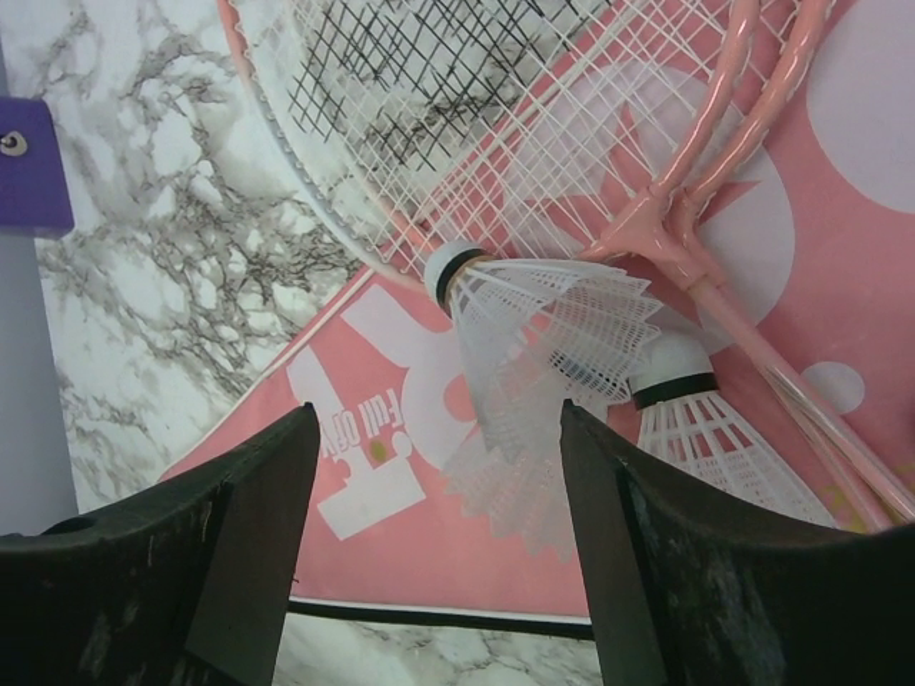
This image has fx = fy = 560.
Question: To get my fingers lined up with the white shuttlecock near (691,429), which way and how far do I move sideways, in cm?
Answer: right: 7.4

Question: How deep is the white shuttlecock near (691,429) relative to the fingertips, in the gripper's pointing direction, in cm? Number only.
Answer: 0.6

